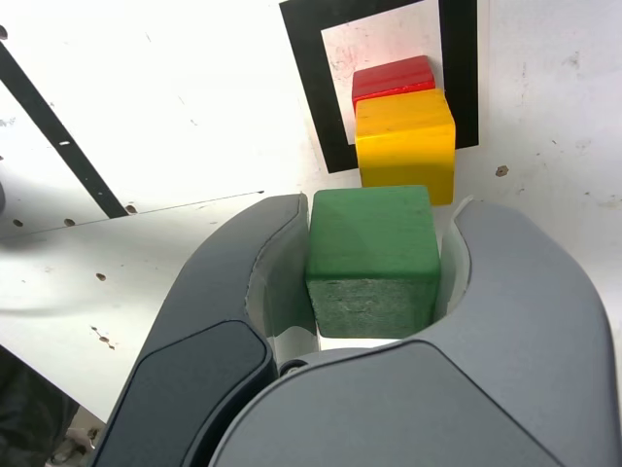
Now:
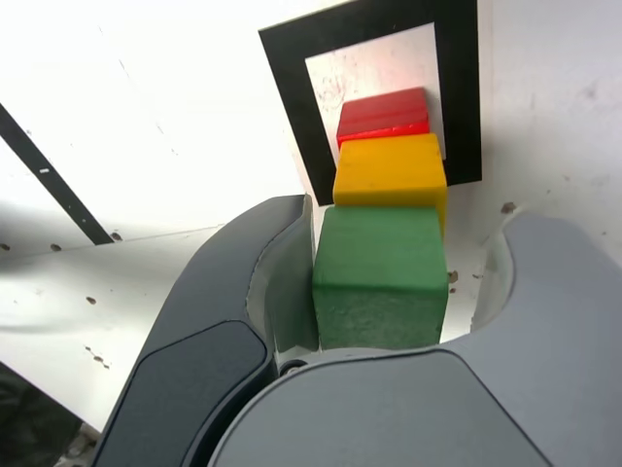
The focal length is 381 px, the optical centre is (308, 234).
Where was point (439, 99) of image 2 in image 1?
[442, 67]
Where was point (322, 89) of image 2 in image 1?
[335, 59]
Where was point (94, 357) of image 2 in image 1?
[100, 337]
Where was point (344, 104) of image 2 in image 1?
[355, 73]
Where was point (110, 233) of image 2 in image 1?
[125, 206]
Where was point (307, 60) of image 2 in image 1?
[323, 32]
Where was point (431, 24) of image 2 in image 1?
out of view
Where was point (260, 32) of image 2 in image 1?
[281, 5]
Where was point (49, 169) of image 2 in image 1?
[69, 142]
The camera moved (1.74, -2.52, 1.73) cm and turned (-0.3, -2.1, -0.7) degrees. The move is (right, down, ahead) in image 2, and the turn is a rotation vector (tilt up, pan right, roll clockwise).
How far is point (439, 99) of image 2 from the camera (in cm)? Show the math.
Same point in image 1: (442, 67)
Lens distortion: small
Without the rotation = (442, 67) rotated by (0.3, 2.1, 0.7) degrees = (460, 64)
Shift in y = 64 - 99 = -35 px
Pixels from centre = 64 - 234 = -170 px
Depth = (focal length * move down - pixels from centre * move ahead) / shift = (381 * (-2.52) - (-170) * 1.73) / (-35) = (-960.12 - (-294.1)) / (-35) = -666.02 / (-35) = 19.0 cm
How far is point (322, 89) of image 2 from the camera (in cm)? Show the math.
Same point in image 1: (335, 59)
Lens distortion: small
Without the rotation = (335, 59) rotated by (0.3, 2.1, 0.7) degrees = (351, 56)
Shift in y = 56 - 89 = -33 px
Pixels from centre = 56 - 234 = -178 px
Depth = (focal length * move down - pixels from centre * move ahead) / shift = (381 * (-2.52) - (-178) * 1.73) / (-33) = (-960.12 - (-307.94)) / (-33) = -652.18 / (-33) = 19.8 cm
